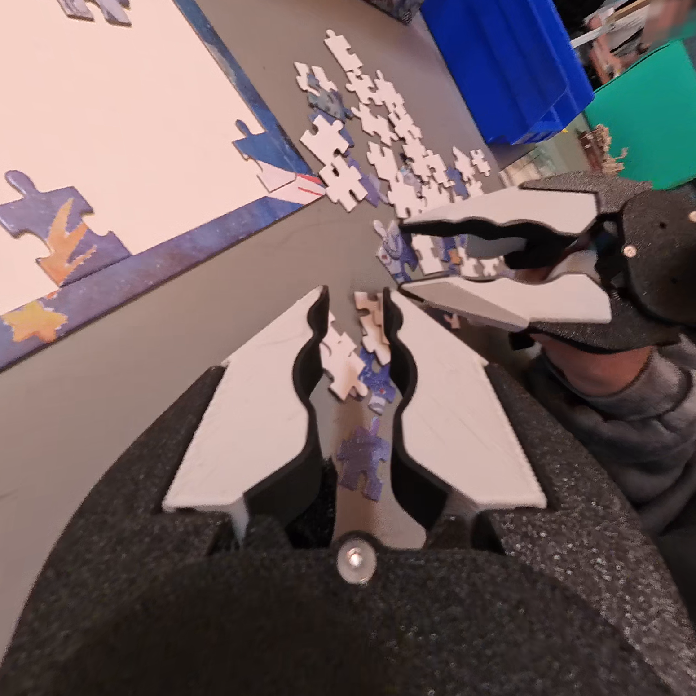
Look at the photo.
<question>Give the depth of the blue bin near (505, 35) relative to the camera. I need it in millimetres.</question>
<answer>Approximately 370 millimetres</answer>
<question>Could you estimate how much farther point (213, 24) is from the camera than point (655, 251)? I need it in millimetres.</question>
<answer>Approximately 31 millimetres</answer>
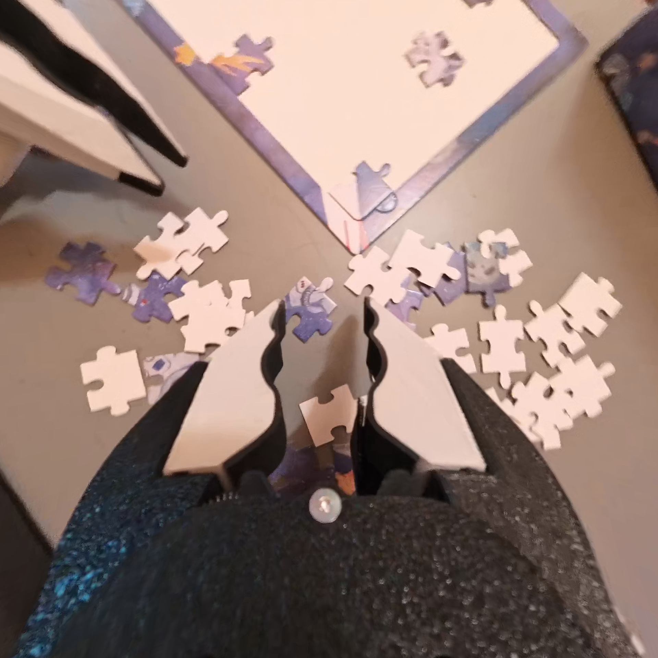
<question>Give the depth of the picture-covered puzzle box near (633, 89) relative to the camera. I need it in millimetres.</question>
<answer>Approximately 175 millimetres</answer>
